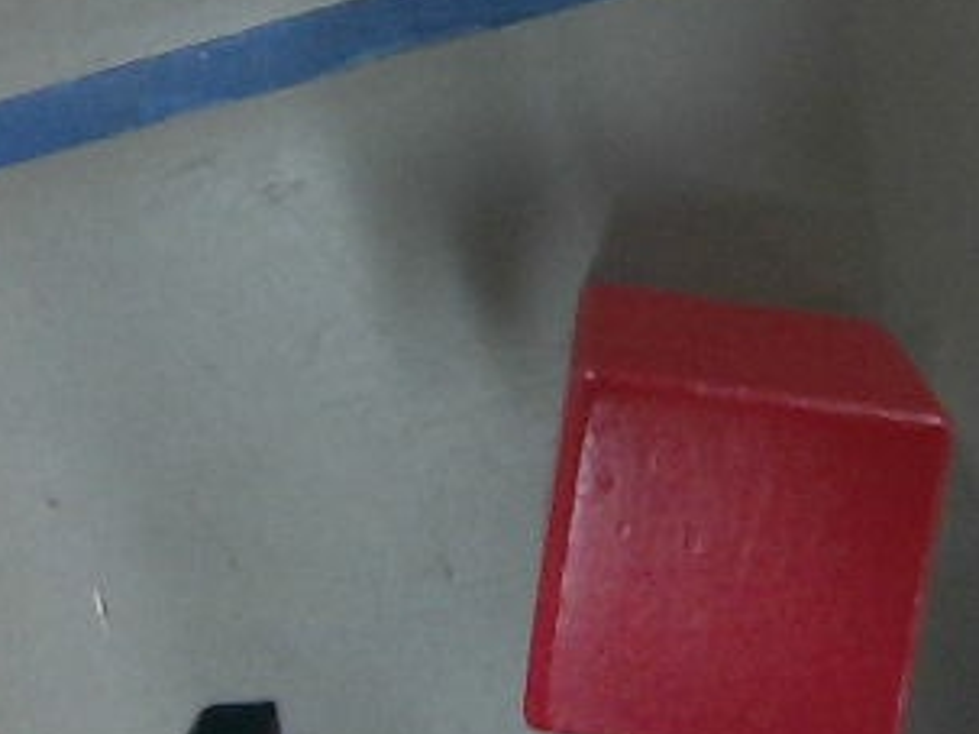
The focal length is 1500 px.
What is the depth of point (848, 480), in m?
0.19
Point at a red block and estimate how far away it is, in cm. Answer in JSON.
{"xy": [751, 483], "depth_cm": 18.6}
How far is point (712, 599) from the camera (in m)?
0.19
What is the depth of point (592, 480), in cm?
18.5
